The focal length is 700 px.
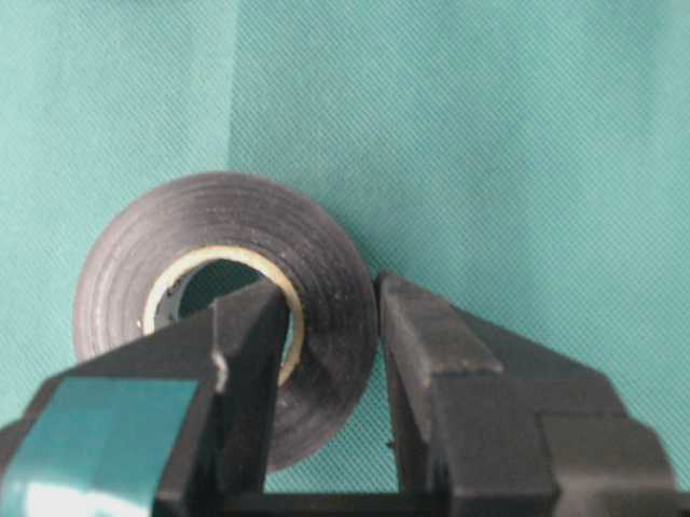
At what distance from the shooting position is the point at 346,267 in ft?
0.48

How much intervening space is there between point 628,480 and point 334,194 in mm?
123

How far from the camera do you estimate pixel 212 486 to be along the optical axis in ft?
0.28

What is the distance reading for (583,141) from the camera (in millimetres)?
182

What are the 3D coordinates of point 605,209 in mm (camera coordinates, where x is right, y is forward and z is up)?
(68, 180, 15)

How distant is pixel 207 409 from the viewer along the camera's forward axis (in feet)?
0.28

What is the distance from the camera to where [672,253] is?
0.18 m

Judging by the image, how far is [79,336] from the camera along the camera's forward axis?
151mm

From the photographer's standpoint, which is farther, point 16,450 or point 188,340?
point 188,340

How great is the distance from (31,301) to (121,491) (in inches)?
5.01

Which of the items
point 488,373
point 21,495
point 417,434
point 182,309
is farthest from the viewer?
point 182,309

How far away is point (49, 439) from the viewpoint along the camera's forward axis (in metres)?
0.08

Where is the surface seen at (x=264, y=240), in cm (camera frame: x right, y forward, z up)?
(-1.6, 14.4, 0.6)

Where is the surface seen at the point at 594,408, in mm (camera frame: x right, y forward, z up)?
(29, 81, -16)

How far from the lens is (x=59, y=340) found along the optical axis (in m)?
0.18

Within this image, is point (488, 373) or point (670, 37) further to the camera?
point (670, 37)

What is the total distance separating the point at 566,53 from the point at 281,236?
97 millimetres

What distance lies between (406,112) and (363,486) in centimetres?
9.7

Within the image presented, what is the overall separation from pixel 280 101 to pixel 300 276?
0.207ft

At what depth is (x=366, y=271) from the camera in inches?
5.70

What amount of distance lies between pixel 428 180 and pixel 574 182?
0.04 metres

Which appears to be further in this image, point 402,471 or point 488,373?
point 402,471

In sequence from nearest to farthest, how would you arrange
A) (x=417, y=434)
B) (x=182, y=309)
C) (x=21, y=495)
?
(x=21, y=495)
(x=417, y=434)
(x=182, y=309)
